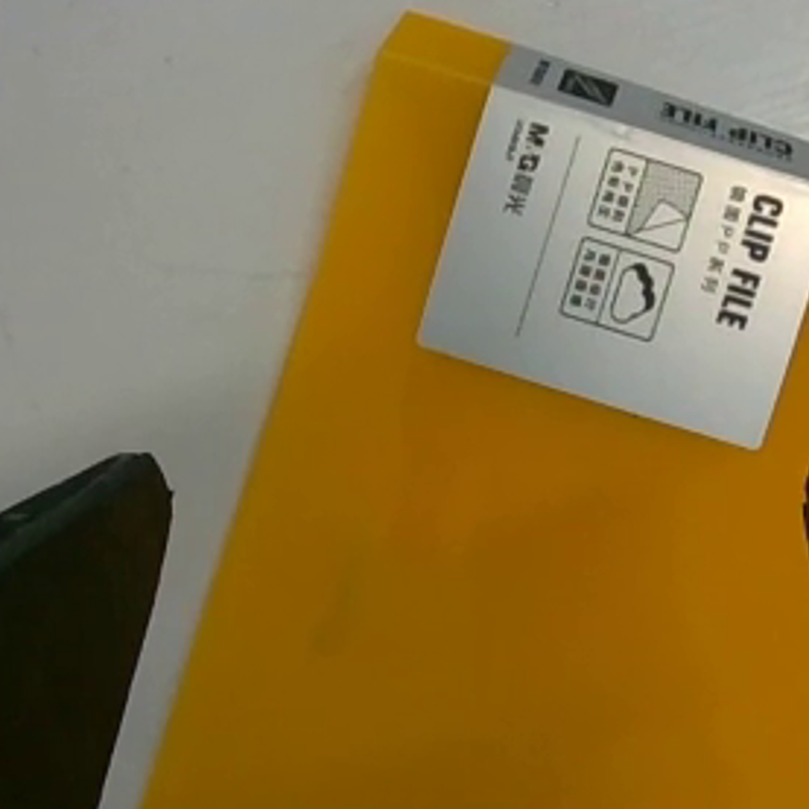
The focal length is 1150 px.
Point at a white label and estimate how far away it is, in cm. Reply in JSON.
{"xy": [638, 235], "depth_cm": 21.7}
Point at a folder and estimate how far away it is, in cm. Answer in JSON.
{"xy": [506, 766], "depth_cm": 23.1}
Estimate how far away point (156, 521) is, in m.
0.149
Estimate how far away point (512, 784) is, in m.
0.231
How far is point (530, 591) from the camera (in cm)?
23.1
